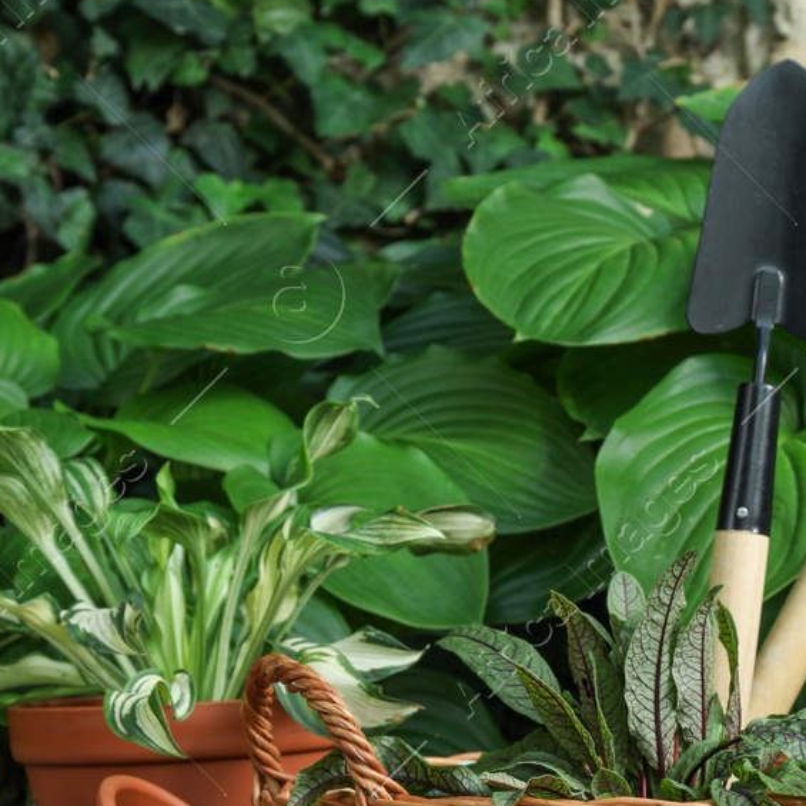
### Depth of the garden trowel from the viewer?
roughly 1.52 meters

